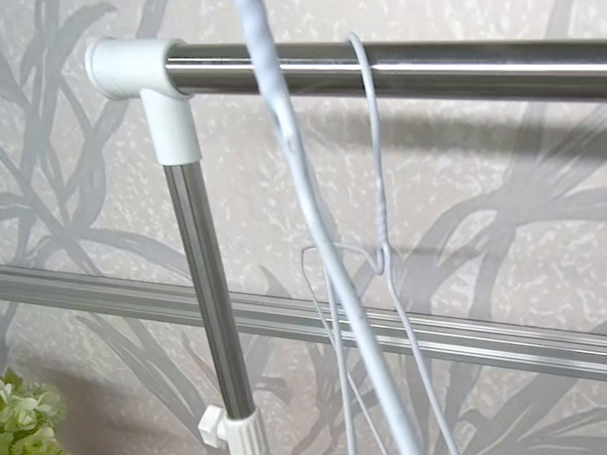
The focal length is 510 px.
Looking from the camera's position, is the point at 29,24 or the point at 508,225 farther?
the point at 29,24

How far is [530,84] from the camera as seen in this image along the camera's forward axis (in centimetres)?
20.8

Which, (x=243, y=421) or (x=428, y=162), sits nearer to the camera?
(x=243, y=421)

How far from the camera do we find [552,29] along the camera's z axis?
1.278 ft

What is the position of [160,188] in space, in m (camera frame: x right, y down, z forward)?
(-0.145, -0.035, 0.628)

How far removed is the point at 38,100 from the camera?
0.658 meters

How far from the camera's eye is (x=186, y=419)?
752 mm

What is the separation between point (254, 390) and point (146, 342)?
0.501 feet

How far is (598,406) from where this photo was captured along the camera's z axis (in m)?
0.462

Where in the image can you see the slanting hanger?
[248,5]

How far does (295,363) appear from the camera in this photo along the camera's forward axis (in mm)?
633

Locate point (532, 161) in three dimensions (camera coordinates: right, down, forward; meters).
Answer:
(0.200, -0.056, 0.426)

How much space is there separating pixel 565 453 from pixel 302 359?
0.326 m

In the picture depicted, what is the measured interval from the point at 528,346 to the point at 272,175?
30.5 centimetres

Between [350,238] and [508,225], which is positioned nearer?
[508,225]

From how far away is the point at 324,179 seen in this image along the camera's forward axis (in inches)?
20.91

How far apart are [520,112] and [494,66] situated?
0.229m

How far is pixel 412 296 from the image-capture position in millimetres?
527
